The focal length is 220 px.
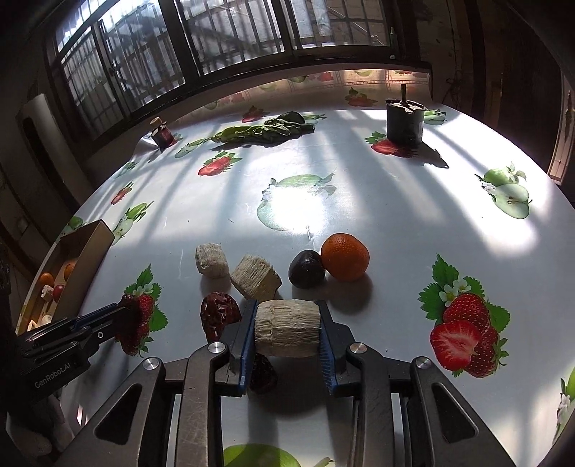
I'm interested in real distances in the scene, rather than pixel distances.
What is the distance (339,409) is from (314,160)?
258 millimetres

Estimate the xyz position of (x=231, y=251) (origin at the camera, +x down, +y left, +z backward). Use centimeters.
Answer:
(0.3, 4.5, -18.6)

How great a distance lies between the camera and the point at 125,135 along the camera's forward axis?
1129mm

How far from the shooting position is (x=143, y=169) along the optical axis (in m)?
0.447

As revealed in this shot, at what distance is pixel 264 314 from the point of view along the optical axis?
100 mm

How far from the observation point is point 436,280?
0.413 feet

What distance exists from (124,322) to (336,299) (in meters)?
0.170

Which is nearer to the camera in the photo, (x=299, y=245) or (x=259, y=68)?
(x=299, y=245)

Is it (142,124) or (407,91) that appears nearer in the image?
(407,91)

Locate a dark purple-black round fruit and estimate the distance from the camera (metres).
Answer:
(306, 270), 0.137 metres

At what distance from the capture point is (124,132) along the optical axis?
110.8 centimetres

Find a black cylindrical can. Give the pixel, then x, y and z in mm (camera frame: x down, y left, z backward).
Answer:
[404,120], at (-171, -162, -227)

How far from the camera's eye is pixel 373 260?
0.490ft

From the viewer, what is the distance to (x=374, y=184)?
8.12 inches

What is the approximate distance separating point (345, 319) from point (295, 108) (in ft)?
1.647

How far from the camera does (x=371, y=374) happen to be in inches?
2.38

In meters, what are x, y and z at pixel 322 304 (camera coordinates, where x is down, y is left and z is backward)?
(0.028, -0.019, -0.109)

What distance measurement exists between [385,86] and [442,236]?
470 millimetres

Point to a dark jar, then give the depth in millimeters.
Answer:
(163, 134), 509 millimeters

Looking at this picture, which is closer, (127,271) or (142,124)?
(127,271)
